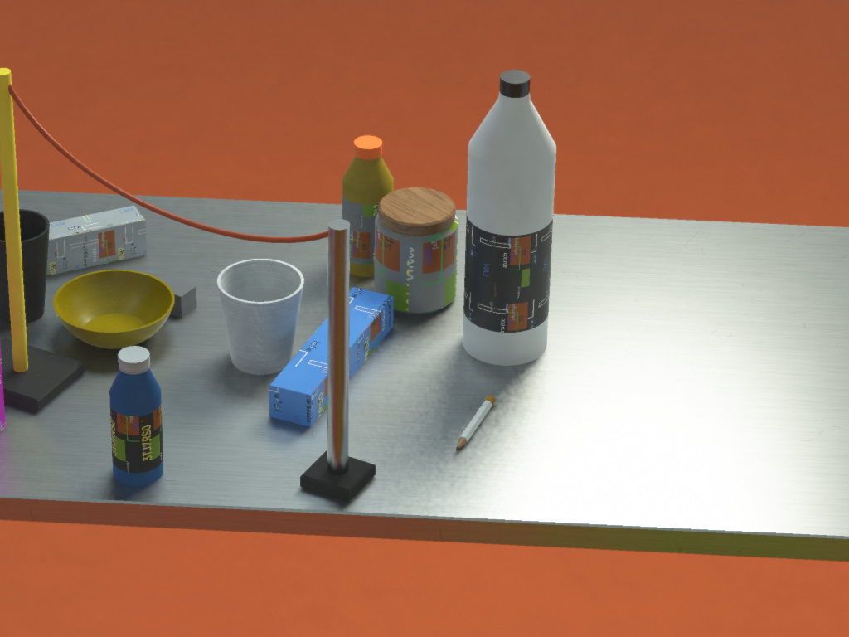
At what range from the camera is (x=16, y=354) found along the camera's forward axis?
3069 millimetres

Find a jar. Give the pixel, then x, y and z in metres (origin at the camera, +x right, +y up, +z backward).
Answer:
[416, 250], at (-0.008, 0.071, -3.169)

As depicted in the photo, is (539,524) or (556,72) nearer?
(539,524)

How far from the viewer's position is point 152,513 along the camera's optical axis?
292.1cm

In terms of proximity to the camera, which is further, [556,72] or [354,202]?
[556,72]

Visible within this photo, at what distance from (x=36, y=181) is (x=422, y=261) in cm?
213.4

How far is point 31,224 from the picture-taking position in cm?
318.3

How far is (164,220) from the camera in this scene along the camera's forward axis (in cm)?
337.7

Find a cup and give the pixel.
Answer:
(260,313)

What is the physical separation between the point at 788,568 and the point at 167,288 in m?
1.415

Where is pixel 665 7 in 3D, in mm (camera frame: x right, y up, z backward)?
(461, 596, -5821)

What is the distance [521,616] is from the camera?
13.732 feet

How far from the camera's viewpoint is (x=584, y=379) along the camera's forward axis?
122.67 inches

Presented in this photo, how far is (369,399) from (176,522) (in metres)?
0.263

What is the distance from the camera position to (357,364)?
122.77 inches

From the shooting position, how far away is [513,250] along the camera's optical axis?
306.3cm

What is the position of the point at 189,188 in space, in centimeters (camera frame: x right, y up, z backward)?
(-40.1, 22.1, -518.6)

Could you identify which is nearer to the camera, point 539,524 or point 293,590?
point 539,524

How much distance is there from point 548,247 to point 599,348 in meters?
0.140
